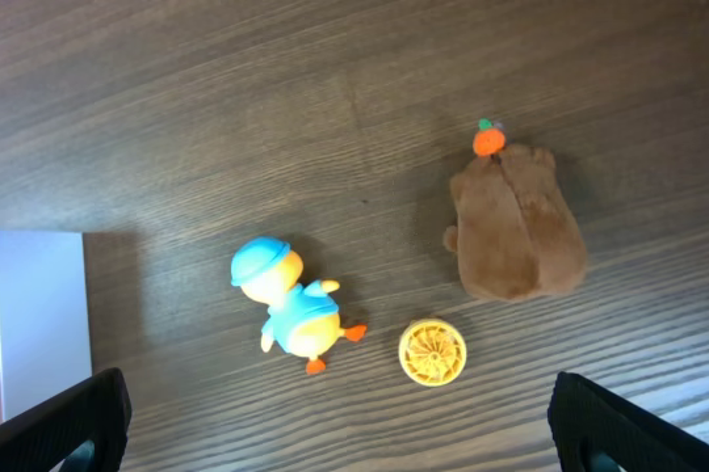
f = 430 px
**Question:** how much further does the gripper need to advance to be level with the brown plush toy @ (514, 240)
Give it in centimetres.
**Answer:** 16.9 centimetres

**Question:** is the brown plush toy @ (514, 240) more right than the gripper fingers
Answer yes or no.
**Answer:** yes

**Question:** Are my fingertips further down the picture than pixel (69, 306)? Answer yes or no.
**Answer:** yes

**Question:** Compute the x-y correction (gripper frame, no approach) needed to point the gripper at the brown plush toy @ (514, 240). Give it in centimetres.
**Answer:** 10.6 centimetres to the right; 4.3 centimetres down

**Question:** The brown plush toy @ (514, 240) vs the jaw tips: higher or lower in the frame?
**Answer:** higher

